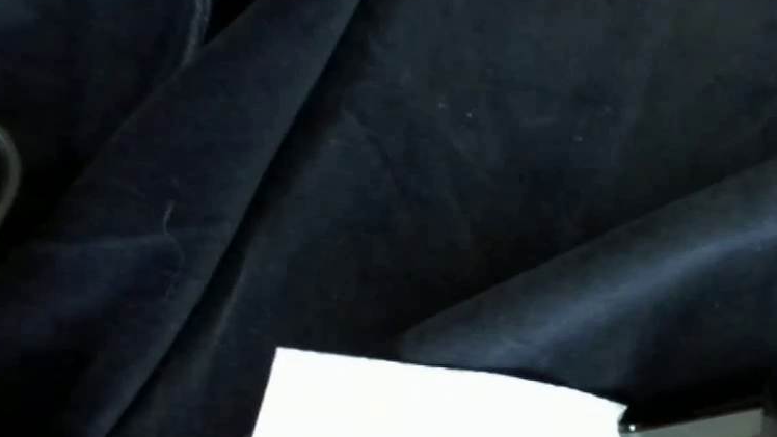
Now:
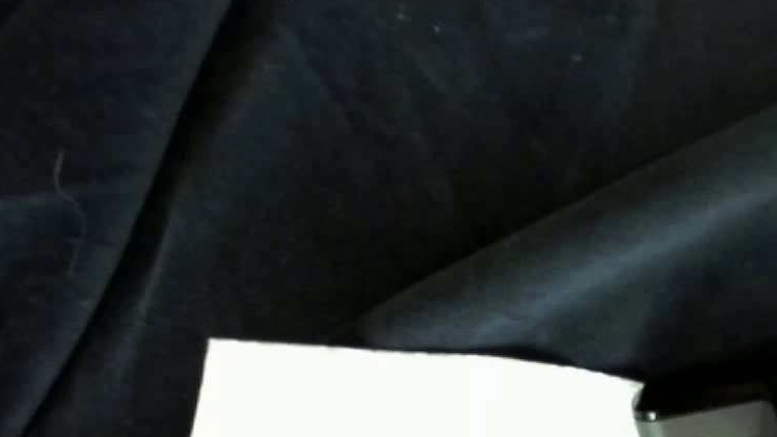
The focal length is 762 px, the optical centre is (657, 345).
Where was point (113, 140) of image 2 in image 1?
[211, 195]
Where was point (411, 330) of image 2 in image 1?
[437, 349]
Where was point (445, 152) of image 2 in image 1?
[470, 210]
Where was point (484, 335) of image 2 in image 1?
[496, 357]
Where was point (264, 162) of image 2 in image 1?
[325, 215]
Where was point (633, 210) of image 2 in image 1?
[620, 256]
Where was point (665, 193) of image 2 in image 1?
[646, 243]
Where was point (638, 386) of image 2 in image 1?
[622, 407]
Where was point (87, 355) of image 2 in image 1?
[169, 368]
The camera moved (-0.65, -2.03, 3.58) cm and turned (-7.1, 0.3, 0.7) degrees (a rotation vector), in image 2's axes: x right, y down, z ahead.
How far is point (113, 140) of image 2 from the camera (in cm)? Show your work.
Same point in image 1: (211, 195)
Lens distortion: small
Without the rotation = (211, 195) rotated by (7.1, -0.3, -0.7) degrees = (188, 99)
Shift in x = 188 - 113 = 75 px
Pixels from centre = 188 - 657 = -469 px
Depth = (focal length × move right - pixels from centre × move ahead) / shift = (762 × (-0.65) - (-469) × 3.58) / 75 = (-495.3 - (-1679.02)) / 75 = 1183.72 / 75 = 15.8 cm
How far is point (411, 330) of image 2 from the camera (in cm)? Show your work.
Same point in image 1: (437, 349)
Lens distortion: small
Without the rotation = (437, 349) rotated by (7.1, -0.3, -0.7) degrees = (431, 257)
Shift in y = 257 - 330 = -73 px
Pixels from centre = 257 - 345 = -88 px
Depth = (focal length × move down - pixels from centre × move ahead) / shift = (762 × (-2.03) - (-88) × 3.58) / (-73) = (-1546.86 - (-315.04)) / (-73) = -1231.82 / (-73) = 16.9 cm
